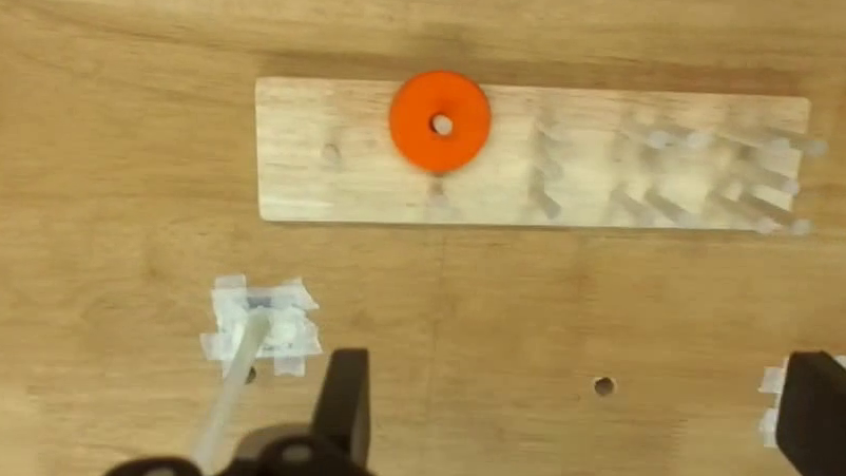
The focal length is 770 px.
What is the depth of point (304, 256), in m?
0.317
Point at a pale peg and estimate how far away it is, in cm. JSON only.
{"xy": [442, 124], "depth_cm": 29.1}
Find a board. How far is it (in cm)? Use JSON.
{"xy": [293, 185], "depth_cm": 29.6}
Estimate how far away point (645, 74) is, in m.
0.306
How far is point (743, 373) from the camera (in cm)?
35.7
